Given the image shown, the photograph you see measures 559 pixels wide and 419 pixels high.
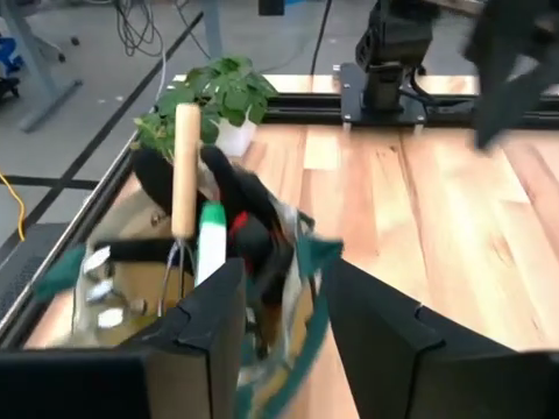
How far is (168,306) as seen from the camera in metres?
0.250

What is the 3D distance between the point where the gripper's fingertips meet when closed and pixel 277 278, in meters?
0.131

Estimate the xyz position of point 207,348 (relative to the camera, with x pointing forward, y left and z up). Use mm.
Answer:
(60, 12, -23)

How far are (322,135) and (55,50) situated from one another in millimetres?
3391

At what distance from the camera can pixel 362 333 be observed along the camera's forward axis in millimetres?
81

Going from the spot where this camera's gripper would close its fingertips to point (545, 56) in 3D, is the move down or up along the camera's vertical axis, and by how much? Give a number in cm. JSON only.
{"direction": "up", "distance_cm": 9.7}

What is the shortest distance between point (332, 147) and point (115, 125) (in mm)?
2088

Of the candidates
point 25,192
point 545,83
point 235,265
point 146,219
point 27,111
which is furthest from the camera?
point 27,111

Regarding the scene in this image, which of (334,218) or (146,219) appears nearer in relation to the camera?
(146,219)

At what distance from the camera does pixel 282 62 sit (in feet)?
9.199

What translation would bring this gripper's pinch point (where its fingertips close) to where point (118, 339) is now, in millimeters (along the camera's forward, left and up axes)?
(99, 95, -54)

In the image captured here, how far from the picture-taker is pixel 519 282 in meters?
0.392

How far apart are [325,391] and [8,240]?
5.914 ft

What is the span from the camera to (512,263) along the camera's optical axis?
1.343 ft

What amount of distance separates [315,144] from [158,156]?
13.76 inches

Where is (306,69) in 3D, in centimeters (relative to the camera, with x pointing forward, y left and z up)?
(270.9, -19.0, 99.9)

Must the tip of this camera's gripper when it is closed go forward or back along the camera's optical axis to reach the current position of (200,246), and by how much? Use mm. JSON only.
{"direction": "forward", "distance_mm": 100}

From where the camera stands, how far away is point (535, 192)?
48.8cm

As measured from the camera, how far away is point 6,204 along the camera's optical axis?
1.782m

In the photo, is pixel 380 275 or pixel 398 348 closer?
pixel 398 348

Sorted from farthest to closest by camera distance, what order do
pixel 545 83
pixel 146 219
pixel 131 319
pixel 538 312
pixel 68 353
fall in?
1. pixel 538 312
2. pixel 146 219
3. pixel 131 319
4. pixel 545 83
5. pixel 68 353

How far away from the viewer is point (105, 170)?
1.955 m

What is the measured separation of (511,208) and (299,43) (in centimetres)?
289.0

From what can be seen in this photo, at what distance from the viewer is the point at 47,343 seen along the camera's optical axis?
0.348 metres

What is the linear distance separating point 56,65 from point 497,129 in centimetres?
357.1

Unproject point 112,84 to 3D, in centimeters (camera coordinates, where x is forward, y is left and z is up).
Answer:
(269.0, 123.0, 92.0)

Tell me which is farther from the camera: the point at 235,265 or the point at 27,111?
the point at 27,111
